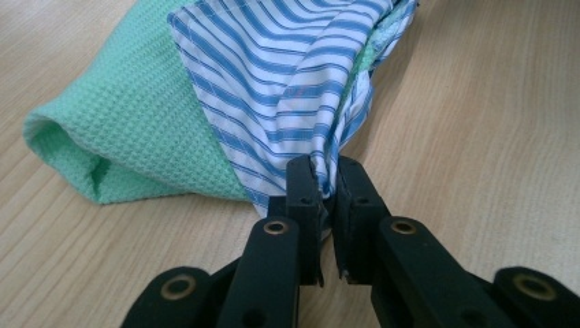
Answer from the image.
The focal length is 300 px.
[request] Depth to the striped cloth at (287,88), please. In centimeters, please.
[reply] 11.7 cm
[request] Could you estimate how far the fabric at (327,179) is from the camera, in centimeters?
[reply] 9.5 cm
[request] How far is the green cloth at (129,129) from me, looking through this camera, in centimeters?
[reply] 9.2 cm
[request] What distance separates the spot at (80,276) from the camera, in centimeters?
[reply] 11.0 cm
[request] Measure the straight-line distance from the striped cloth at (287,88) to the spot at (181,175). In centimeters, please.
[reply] 5.2 cm
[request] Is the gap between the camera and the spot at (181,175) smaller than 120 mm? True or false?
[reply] true
